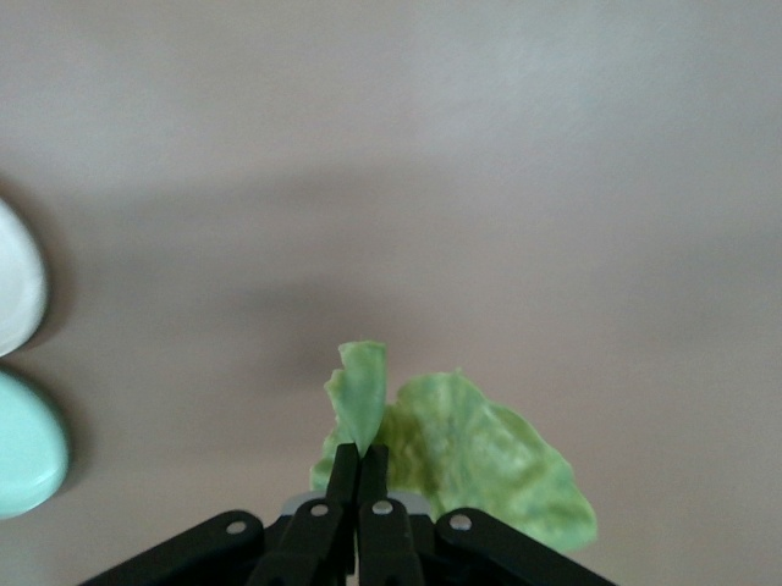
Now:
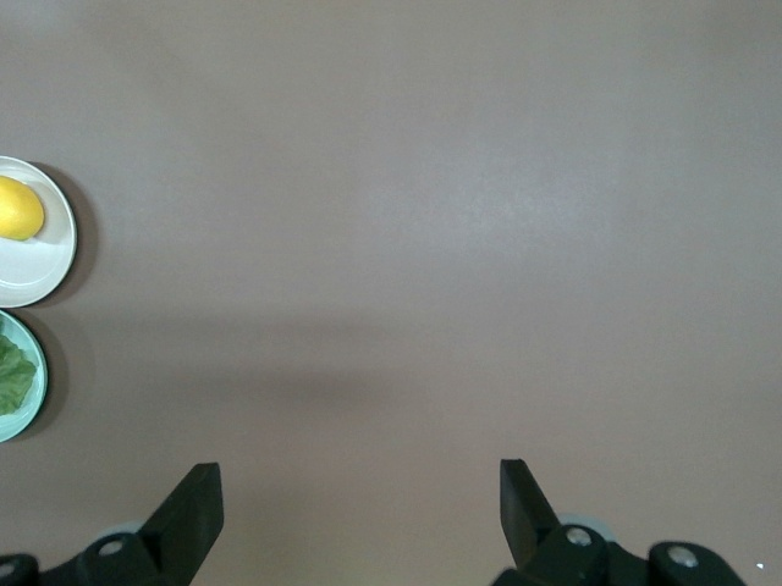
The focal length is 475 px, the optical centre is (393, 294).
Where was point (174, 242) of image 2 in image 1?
[172, 243]
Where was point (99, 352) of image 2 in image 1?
[117, 392]
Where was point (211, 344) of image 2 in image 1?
[255, 366]
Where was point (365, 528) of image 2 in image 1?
hidden
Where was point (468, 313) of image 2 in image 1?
[596, 281]
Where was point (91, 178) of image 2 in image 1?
[33, 171]
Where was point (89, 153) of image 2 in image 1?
[18, 133]
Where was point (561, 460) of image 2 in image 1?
[722, 444]
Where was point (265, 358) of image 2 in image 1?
[327, 373]
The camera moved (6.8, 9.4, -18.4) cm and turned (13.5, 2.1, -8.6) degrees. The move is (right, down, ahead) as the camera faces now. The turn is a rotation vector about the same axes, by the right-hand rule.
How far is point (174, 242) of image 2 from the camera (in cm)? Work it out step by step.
Same point in image 1: (172, 243)
Lens distortion: small
With the camera's turn undone = (172, 243) rotated by (-13.5, -2.1, 8.6) degrees = (154, 321)
Shift in y = 321 − 242 = 79 px
Pixels from centre = 321 − 294 = 27 px
Depth = (focal length × move down − pixels from centre × move ahead) ÷ shift = (475 × 9.4 − 27 × (-18.4)) ÷ 79 = (4465 − (-496.8)) ÷ 79 = 4961.8 ÷ 79 = 62.8 cm
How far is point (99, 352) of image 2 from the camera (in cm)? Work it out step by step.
Same point in image 1: (117, 392)
Lens distortion: small
With the camera's turn undone = (117, 392) rotated by (-13.5, -2.1, 8.6) degrees = (51, 471)
Shift in y = 471 − 352 = 119 px
Pixels from centre = 471 − 294 = 177 px
Depth = (focal length × move down − pixels from centre × move ahead) ÷ shift = (475 × 9.4 − 177 × (-18.4)) ÷ 119 = (4465 − (-3256.8)) ÷ 119 = 7721.8 ÷ 119 = 64.9 cm
